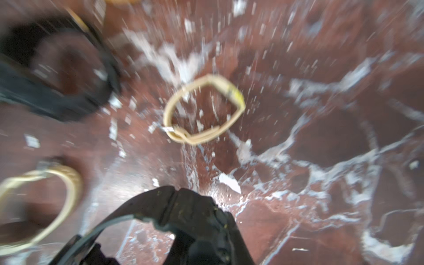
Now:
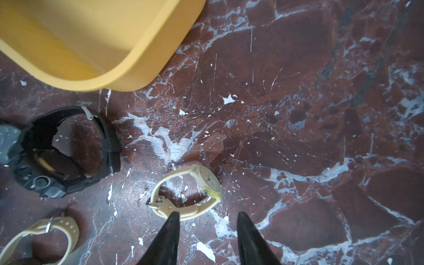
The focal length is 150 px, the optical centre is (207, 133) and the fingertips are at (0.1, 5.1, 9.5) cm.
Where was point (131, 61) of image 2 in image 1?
out of view
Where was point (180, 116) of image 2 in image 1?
[185, 27]
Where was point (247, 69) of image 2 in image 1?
out of view
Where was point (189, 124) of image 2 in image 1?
[197, 36]
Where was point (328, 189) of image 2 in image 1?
[351, 95]
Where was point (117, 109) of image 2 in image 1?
[111, 25]
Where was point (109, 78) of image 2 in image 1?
out of view
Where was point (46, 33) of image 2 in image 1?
out of view
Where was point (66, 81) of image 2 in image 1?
out of view
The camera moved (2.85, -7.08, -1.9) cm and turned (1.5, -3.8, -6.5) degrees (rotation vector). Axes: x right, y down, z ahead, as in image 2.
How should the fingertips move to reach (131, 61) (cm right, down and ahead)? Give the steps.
In image 1: out of view, so can't triangulate
Depth by eye: about 9.1 cm
Right of the camera: about -4.6 cm
Down from the camera: about -4.1 cm
From the fingertips = (right, down, depth) - fingertips = (-4.6, -4.1, 9.1) - (0.1, 5.1, 9.5) = (-4.7, -9.2, -0.4) cm
Between the fingers? no
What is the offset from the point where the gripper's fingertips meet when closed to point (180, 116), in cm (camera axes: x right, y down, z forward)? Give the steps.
In image 1: (185, 27)
Lens distortion: small
With the camera's turn undone = (185, 27) rotated by (-1.5, 3.8, 6.5) degrees = (207, 32)
Shift in y = 32 - 116 = -84 px
Pixels from centre = 32 - 133 = -101 px
Depth = (focal length * move down - pixels from centre * move ahead) / shift = (150 * (-7.08) - (-101) * (-1.9)) / (-84) = (-1062 - 191.9) / (-84) = -1253.9 / (-84) = 14.9 cm
Right of the camera: about -2.7 cm
Down from the camera: about -1.5 cm
From the fingertips = (right, down, depth) - fingertips = (-2.7, -1.5, 14.9) - (0.1, 5.1, 9.5) = (-2.8, -6.6, 5.4) cm
Between the fingers? no
